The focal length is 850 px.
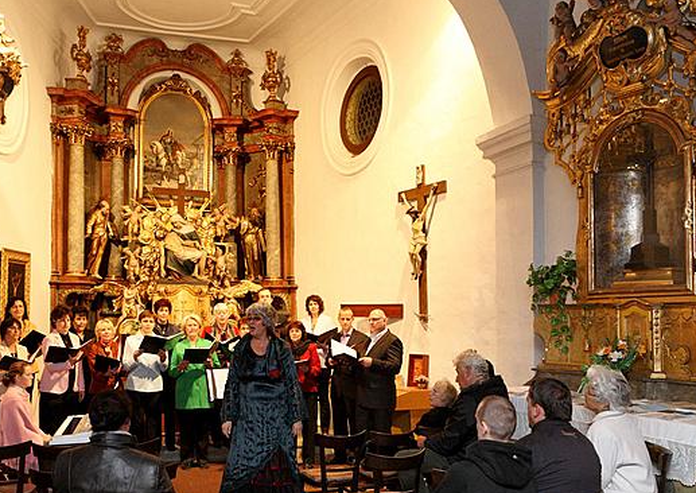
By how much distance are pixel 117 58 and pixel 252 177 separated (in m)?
3.07

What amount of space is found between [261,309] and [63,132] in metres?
8.45

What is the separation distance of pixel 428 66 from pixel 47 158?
20.6 ft

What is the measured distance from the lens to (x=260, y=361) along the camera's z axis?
6.20 metres

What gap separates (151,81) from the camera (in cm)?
1466

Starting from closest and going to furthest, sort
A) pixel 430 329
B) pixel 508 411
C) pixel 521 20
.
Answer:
pixel 508 411 < pixel 521 20 < pixel 430 329

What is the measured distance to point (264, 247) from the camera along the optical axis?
14.6 metres

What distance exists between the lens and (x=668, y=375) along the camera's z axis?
6.13 metres

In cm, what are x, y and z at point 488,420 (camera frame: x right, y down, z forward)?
(65, 80, 393)

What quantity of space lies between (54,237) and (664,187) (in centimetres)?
973

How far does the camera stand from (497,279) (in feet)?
27.6

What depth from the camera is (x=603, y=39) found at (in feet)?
22.3

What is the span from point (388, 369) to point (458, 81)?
3.63m

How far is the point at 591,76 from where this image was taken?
275 inches

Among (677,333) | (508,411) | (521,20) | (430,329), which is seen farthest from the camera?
(430,329)

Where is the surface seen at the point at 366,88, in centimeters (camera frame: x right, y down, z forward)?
(28, -240, 1286)

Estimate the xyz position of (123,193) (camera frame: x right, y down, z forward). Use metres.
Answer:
(-3.76, -0.89, 14.05)

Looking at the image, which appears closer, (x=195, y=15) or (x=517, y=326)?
(x=517, y=326)

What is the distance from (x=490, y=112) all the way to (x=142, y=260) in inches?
260

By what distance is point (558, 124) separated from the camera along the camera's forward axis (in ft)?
24.5

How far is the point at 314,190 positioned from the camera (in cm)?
1401

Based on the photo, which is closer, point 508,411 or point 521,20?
point 508,411

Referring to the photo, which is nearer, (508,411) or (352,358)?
(508,411)
